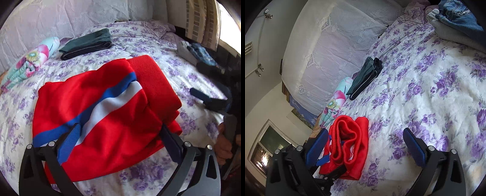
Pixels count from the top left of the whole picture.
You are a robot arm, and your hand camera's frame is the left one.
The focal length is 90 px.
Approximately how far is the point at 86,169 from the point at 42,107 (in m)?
0.119

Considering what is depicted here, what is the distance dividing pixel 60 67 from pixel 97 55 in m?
0.155

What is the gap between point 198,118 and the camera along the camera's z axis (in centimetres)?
12.4

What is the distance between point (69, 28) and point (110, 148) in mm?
830

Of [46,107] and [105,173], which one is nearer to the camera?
[105,173]

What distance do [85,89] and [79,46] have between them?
0.350 m

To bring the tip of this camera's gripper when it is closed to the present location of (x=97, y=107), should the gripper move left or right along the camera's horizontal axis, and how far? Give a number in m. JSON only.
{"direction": "left", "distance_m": 0.026}

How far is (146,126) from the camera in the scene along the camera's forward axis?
9.5 cm

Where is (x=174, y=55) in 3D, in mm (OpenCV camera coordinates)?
(249, -198, 331)

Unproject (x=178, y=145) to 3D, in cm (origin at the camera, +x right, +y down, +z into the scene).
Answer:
(5.1, 4.0, 6.0)

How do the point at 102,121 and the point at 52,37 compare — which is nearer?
the point at 102,121

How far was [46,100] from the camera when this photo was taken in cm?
11.8

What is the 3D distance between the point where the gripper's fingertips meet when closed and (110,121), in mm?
32

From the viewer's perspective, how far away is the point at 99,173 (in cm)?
7.7

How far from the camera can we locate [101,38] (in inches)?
13.90

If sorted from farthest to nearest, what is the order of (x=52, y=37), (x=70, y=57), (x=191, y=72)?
(x=52, y=37) > (x=70, y=57) > (x=191, y=72)

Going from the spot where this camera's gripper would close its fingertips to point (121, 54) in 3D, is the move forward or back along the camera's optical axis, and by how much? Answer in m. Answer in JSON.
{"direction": "forward", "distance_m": 0.186}

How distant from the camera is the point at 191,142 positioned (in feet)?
0.317

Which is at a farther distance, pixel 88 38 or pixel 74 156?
pixel 88 38

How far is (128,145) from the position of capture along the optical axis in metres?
0.091

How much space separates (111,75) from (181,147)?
11.2cm

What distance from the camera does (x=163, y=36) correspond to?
1.837ft

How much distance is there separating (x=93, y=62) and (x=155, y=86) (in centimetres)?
25.1

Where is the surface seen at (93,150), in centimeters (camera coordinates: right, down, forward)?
(-2.9, 5.8, 9.0)

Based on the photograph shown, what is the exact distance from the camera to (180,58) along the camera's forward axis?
0.311 metres

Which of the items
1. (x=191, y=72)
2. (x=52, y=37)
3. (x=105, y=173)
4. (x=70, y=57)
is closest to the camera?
(x=105, y=173)

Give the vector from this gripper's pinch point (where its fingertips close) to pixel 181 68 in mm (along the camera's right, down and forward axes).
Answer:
(205, -136, 117)
